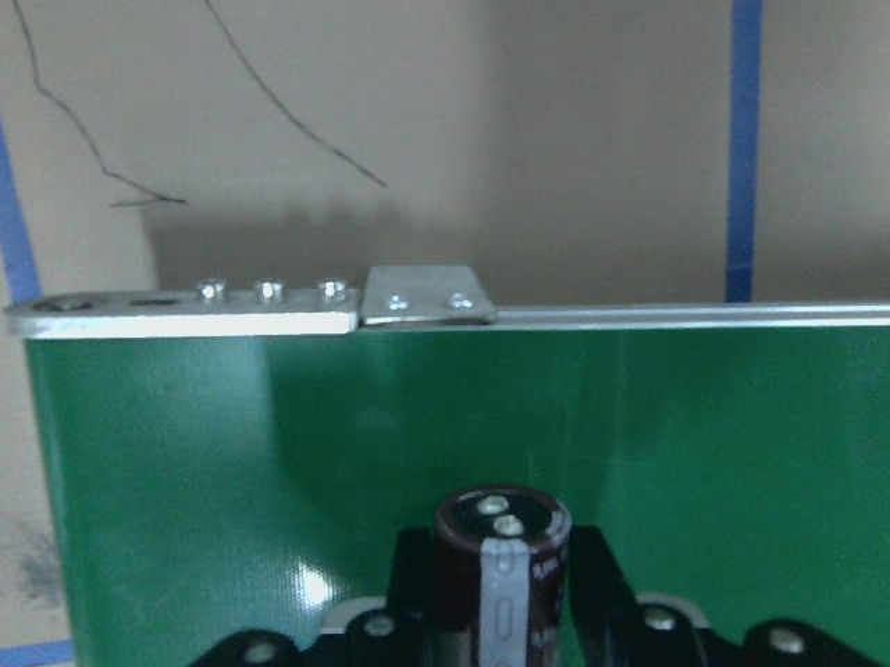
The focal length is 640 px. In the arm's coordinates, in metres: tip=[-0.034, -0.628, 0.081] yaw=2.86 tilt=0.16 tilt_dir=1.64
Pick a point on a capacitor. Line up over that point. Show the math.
Capacitor: pixel (490, 534)
Where the gripper would land: (498, 566)
Error right in the image ~ -0.005 m
Error up in the image ~ 0.021 m
Image right, in the arm's axes = (cos(yaw), sin(yaw)) = (cos(2.86), sin(2.86)) = (-0.961, 0.278)
Image up, in the arm's axes = (-sin(yaw), cos(yaw)) = (-0.278, -0.961)
Move = error right * image right + error up * image up = -0.005 * (-0.961, 0.278) + 0.021 * (-0.278, -0.961) = (-0.001, -0.022) m
Target = tip + move = (-0.034, -0.628) + (-0.001, -0.022) = (-0.035, -0.650) m
Length of the move = sqrt((-0.001)**2 + (-0.022)**2) = 0.022 m
Lined up already (within 0.02 m)? 0.022 >= 0.02, so no
